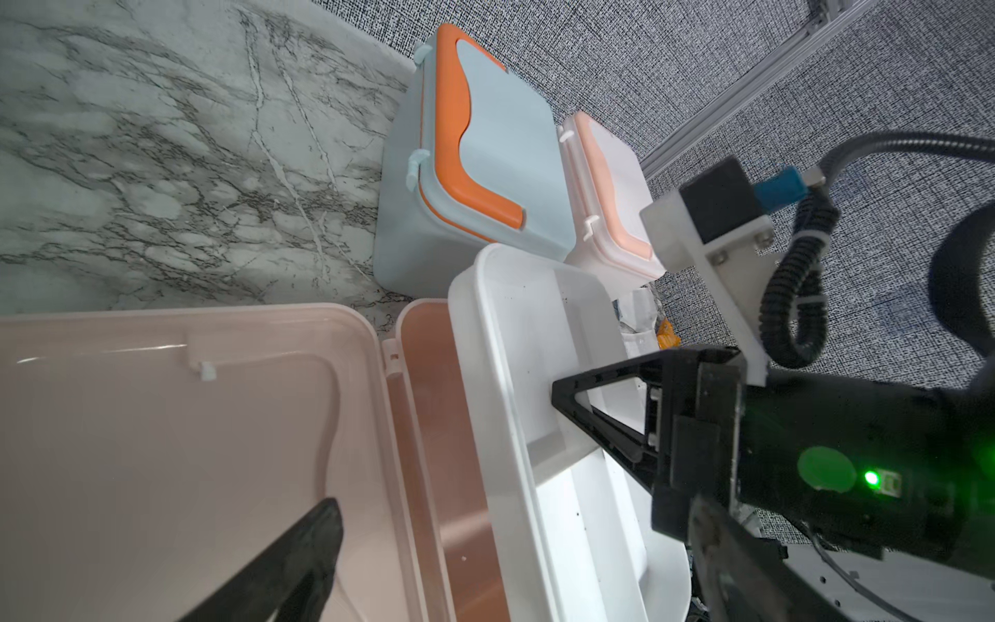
**how far ahead of the gripper tips is the lid at (609, 178) along its axis
In centimeters, please. Return JSON.**
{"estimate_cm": 39.5}

**I need to center on the lid at (609, 178). Shift left or right? Return JSON.**
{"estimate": "right"}

